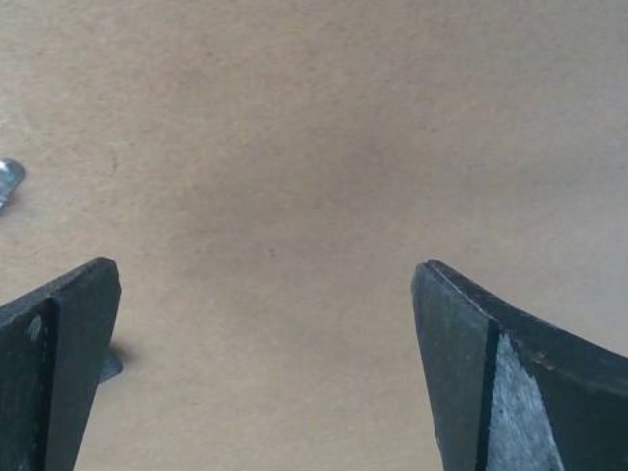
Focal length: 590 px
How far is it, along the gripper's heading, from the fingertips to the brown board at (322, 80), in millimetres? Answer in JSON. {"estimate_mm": 36}
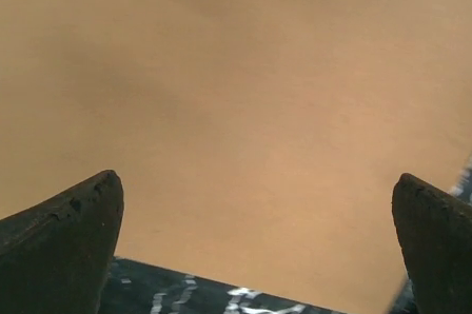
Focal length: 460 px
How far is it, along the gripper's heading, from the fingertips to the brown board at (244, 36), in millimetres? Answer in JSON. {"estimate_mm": 117}
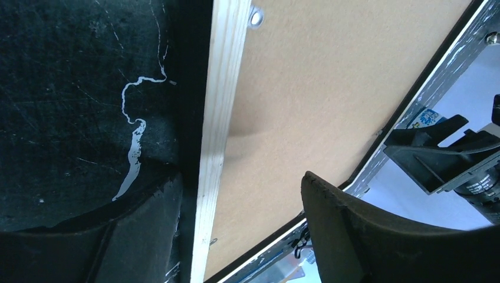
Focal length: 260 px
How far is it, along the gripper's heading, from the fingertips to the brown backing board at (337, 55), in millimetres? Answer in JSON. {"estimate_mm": 61}
